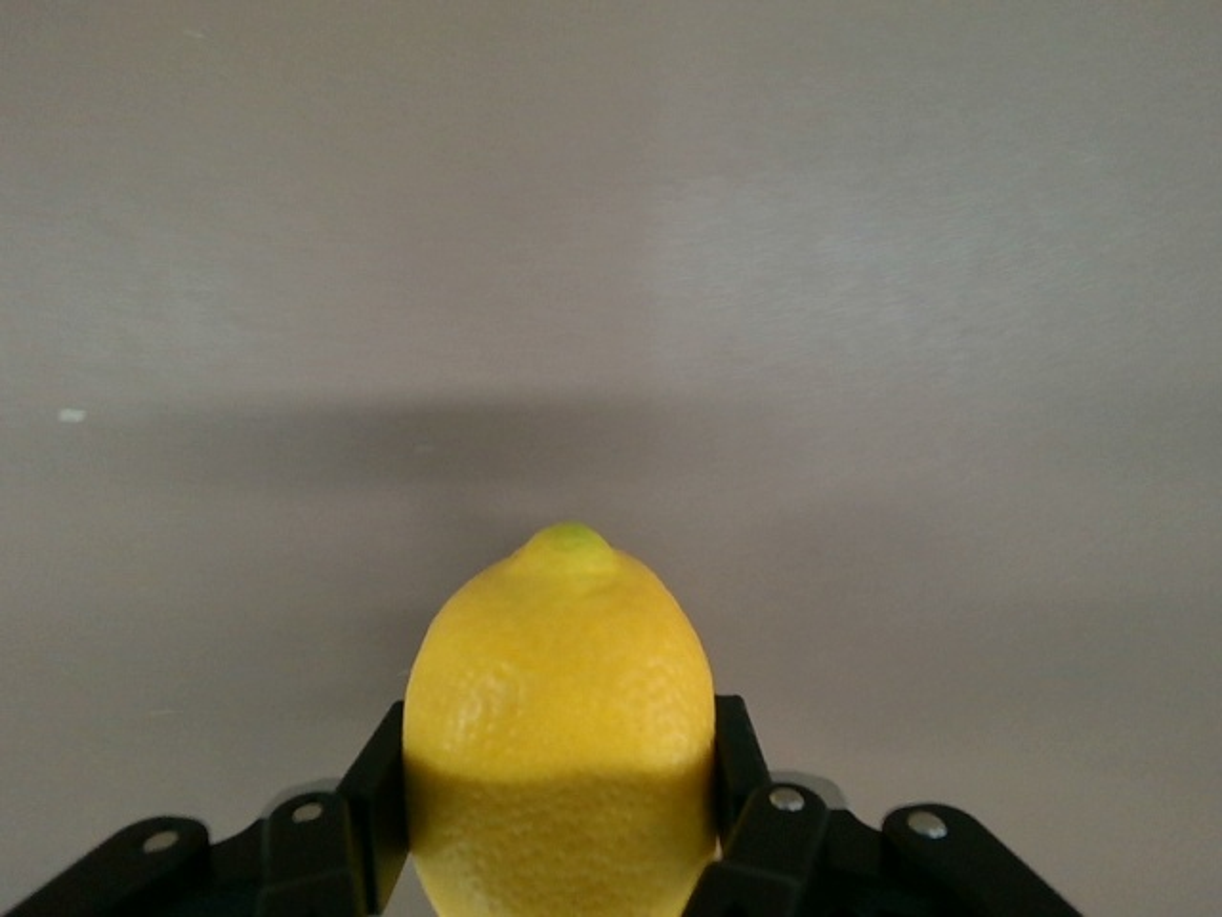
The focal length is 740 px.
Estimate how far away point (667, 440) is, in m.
0.246
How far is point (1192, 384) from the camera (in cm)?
23.1
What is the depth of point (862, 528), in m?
0.245
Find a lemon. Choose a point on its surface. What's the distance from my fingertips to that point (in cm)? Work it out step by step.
Where the fingertips would meet: at (567, 730), depth ≈ 16.4 cm
Lemon: at (558, 707), depth ≈ 11.7 cm
Forward = object depth - fingertip depth = 11.7 - 16.4 = -4.7 cm
Right of the fingertips ≈ 0.2 cm
Down from the fingertips ≈ -2.1 cm
Straight-line distance = √(forward² + right² + down²) = √((-4.7)² + 0.2² + (-2.1)²) = 5.2 cm
